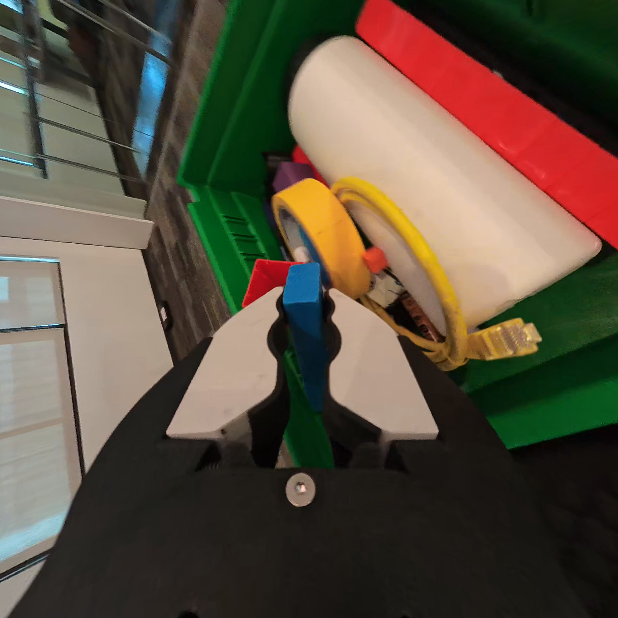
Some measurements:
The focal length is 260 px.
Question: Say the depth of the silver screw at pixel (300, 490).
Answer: 5.1 cm

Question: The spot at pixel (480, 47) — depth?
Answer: 14.0 cm

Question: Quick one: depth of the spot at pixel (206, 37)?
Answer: 178.0 cm

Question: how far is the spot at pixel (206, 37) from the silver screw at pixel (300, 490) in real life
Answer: 266.3 cm

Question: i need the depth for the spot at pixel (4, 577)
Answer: 138.0 cm

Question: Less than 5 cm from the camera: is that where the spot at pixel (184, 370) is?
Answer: nope

